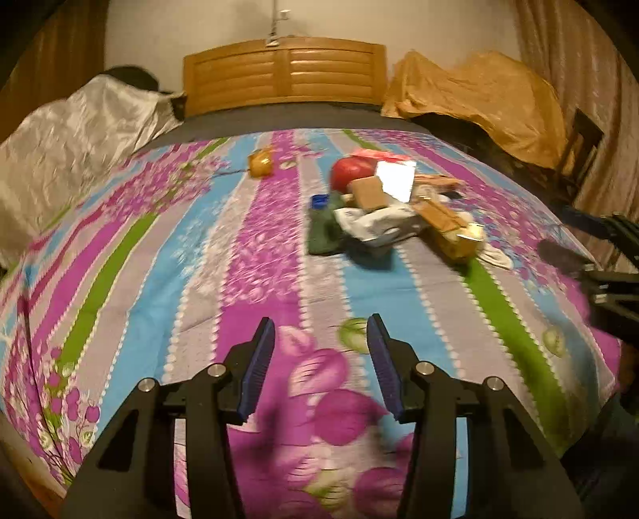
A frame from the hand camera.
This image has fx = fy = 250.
Distance from the brown box located at [369, 191] to the white crumpled wrapper located at [379, 223]?
a) 2.0 inches b) 3.0 inches c) 0.9 inches d) 1.4 inches
Answer: a)
distance from the yellow carton located at [455, 231] to the spot at [453, 73]?
a) 50.5 inches b) 75.8 inches c) 113.6 inches
Answer: b)
What depth would a depth sensor at the camera report for the gold wrapper located at [260, 161]?
a) 37.0 inches b) 17.5 inches c) 3.9 inches d) 8.3 inches
Answer: b)
Distance between the wooden headboard located at [285, 74] and the flowered bedspread located at [259, 255] please
a) 98.2 inches b) 47.2 inches c) 68.1 inches d) 141.7 inches
Answer: c)
Work out how far the white crumpled wrapper located at [379, 223] is from the camera's viewpoint.
a) 9.8 inches b) 16.0 inches
Answer: a)
Find the distance between the gold wrapper located at [260, 161] and the dark green bag located at [325, 231].
a) 10.6 inches b) 20.2 inches
Answer: a)
